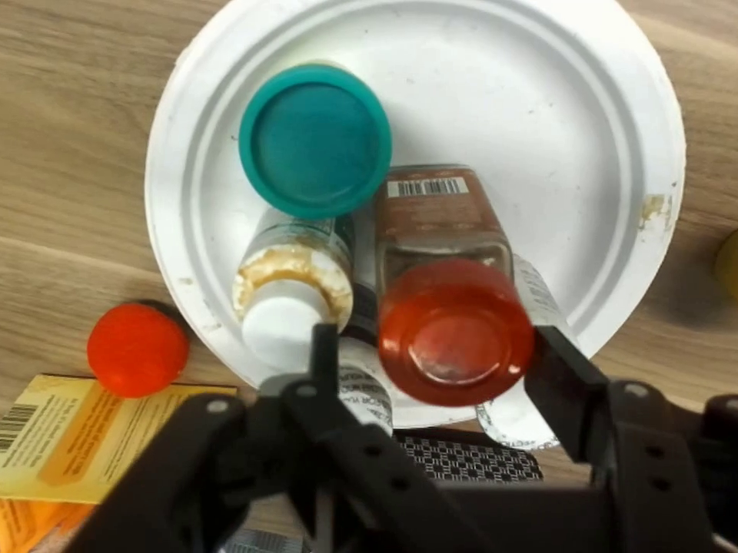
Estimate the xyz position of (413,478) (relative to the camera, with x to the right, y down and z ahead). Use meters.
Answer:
(0.007, 0.032, 0.089)

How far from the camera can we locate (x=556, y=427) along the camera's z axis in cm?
15.0

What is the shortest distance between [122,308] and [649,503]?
0.233m

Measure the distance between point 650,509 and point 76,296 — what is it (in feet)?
0.882

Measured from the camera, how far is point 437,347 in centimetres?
15.7

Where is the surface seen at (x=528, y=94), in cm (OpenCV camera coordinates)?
(6.3, -7.3, 23.0)

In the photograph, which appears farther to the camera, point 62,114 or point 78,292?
point 78,292

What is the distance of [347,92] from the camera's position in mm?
179

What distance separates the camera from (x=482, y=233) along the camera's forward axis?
0.179m

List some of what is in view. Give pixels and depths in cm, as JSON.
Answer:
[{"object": "white bottle", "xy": [364, 388], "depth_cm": 20.1}, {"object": "red-capped bottle", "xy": [449, 288], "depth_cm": 15.4}]

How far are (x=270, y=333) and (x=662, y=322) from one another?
20.7 centimetres

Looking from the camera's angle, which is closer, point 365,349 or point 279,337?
point 279,337

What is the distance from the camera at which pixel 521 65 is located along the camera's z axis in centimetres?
22.4

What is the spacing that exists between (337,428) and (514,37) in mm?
172

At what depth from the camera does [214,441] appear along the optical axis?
10.3 cm

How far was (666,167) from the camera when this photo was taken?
226mm

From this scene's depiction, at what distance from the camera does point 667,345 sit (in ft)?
0.952

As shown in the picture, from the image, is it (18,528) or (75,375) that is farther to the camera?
(75,375)
